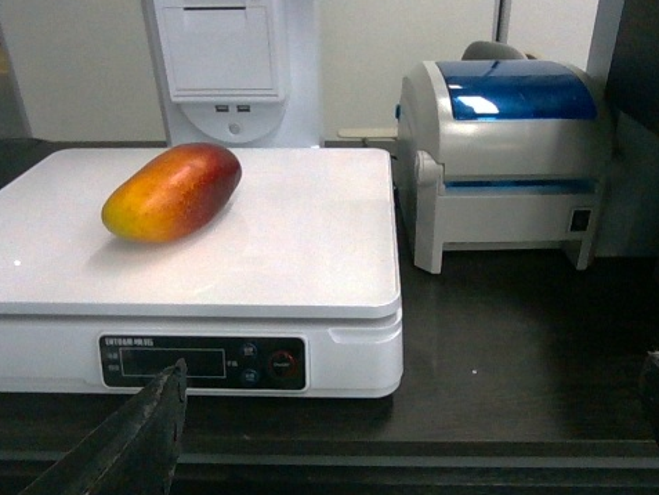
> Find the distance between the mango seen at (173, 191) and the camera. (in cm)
39.2cm.
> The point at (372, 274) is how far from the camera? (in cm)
37.6cm.
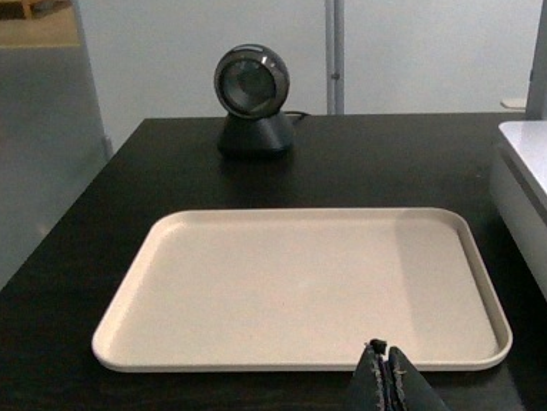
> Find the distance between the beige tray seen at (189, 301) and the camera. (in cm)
47.3cm.
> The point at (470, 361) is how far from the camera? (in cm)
37.0cm.
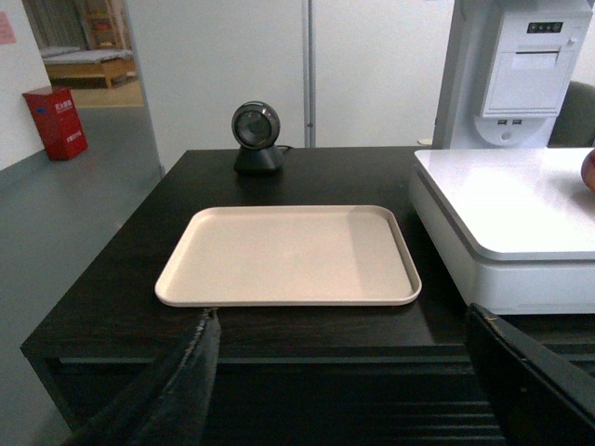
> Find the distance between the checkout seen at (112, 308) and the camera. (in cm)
41.2cm.
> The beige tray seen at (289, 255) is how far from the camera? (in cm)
48.9cm.
